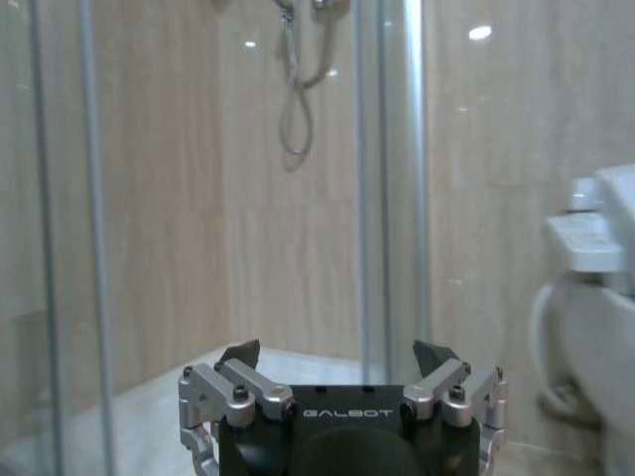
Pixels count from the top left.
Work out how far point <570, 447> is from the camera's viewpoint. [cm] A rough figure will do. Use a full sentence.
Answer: Point <570, 447> has a depth from the camera of 92 cm.
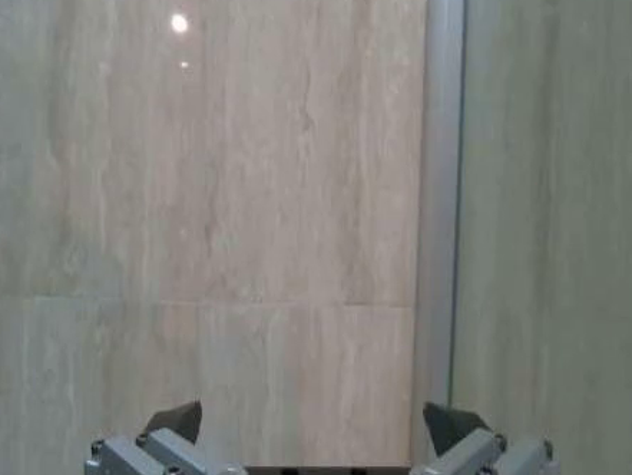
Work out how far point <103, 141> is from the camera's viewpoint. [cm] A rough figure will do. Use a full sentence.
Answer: Point <103, 141> has a depth from the camera of 47 cm.
